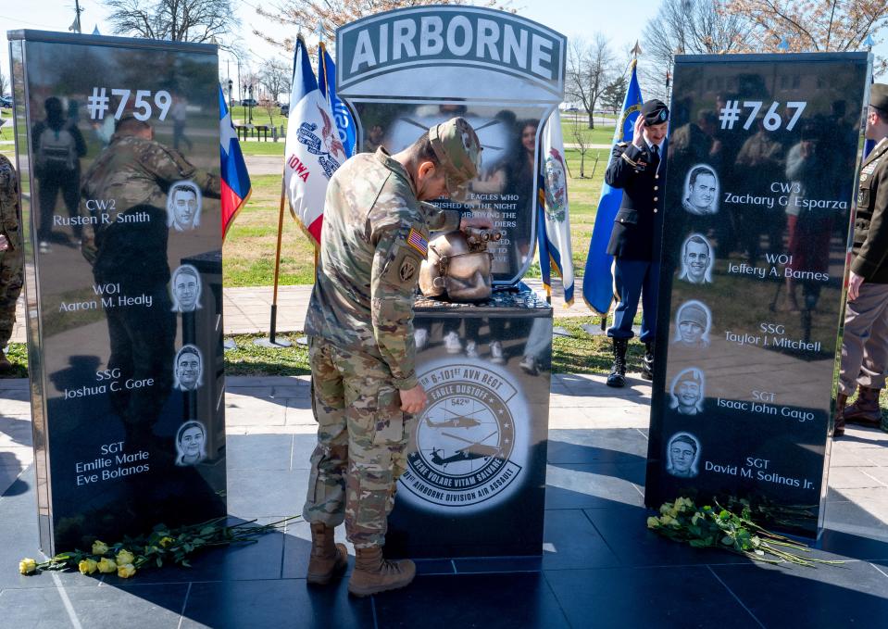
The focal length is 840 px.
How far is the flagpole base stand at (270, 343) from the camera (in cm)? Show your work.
Edge pixels: (252, 341), (292, 343)
Actual size ~ 34.1 cm
Size in the image = sqrt((292 - 252)**2 + (343 - 341)**2) = 40 px
Depth = focal length * actual size / size in the image = 840 * 34.1 / 40 = 716.1 cm
